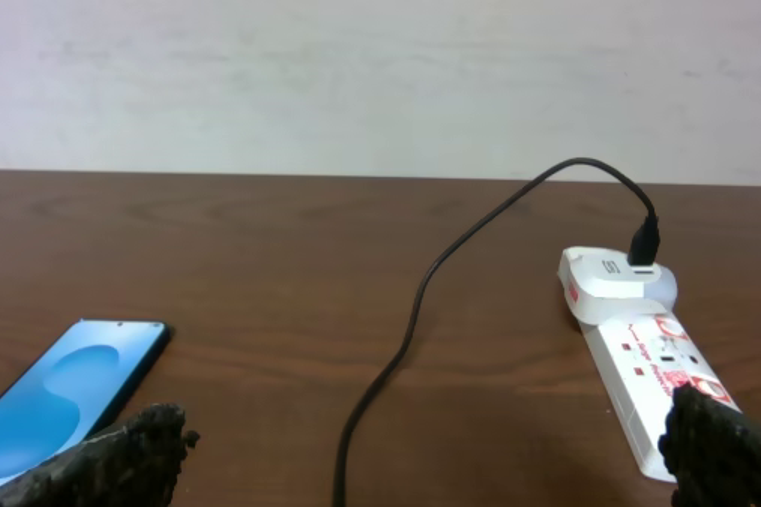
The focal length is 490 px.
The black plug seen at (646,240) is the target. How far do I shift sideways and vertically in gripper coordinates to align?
Shift 15.9cm right and 4.9cm down.
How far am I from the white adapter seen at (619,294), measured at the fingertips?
26.8cm in a straight line.
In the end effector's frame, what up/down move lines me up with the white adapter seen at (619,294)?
Move 7.9cm down.
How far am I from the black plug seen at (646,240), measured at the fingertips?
28.9cm in a straight line.
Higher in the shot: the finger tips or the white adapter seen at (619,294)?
The white adapter seen at (619,294) is higher in the shot.
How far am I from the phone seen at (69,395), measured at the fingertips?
29.6cm in a straight line.
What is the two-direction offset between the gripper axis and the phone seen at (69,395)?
Move the gripper 21.1cm left and 12.5cm down.
